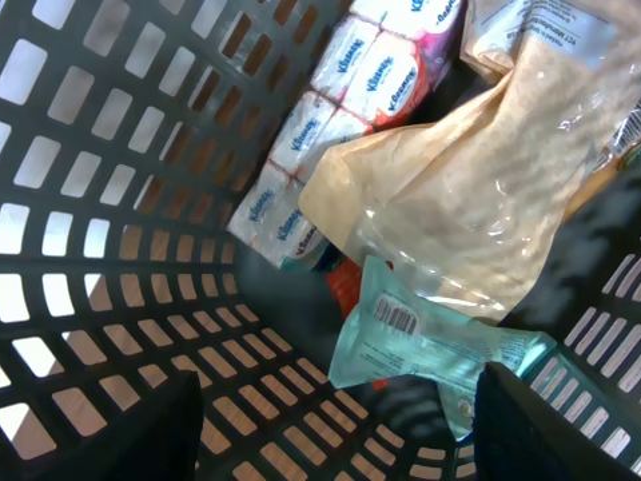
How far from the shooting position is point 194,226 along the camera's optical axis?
0.925ft

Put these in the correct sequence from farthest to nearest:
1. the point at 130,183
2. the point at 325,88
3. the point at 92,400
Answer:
the point at 325,88 → the point at 130,183 → the point at 92,400

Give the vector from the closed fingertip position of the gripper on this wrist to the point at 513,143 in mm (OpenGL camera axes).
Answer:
(92, 79, -107)

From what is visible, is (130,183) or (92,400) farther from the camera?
(130,183)

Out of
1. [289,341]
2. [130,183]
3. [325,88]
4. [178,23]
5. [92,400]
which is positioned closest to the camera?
[92,400]

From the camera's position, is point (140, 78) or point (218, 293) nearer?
point (140, 78)

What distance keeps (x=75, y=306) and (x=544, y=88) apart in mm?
247

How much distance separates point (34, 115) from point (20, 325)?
9.3 cm

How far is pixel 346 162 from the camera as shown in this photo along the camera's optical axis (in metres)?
0.223

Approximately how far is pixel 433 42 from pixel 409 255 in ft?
0.396

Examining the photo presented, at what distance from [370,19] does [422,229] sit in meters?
0.128

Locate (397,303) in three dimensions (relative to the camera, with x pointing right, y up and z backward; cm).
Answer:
(3.8, -3.2, -21.8)

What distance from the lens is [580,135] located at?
0.670 ft

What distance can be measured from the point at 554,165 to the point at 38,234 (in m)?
0.248

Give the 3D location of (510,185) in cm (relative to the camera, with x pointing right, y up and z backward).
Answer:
(9.0, 2.6, -20.6)

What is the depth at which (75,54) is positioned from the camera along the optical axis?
7.24 inches

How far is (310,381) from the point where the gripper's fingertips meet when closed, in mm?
183

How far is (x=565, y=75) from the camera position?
0.197 meters

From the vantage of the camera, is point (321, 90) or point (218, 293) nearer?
point (321, 90)

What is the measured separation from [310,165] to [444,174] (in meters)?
0.082

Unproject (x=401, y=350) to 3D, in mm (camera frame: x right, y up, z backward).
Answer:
(41, -56, -222)

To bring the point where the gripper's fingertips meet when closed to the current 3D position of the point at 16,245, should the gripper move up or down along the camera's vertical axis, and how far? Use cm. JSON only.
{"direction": "up", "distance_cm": 3.2}

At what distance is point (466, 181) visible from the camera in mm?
204

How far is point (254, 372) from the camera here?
0.828 ft

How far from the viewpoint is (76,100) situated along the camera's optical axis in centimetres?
19.4

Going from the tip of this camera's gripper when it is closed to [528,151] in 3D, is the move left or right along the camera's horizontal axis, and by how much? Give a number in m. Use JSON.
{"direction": "right", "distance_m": 0.100}

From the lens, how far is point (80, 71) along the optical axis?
189 mm
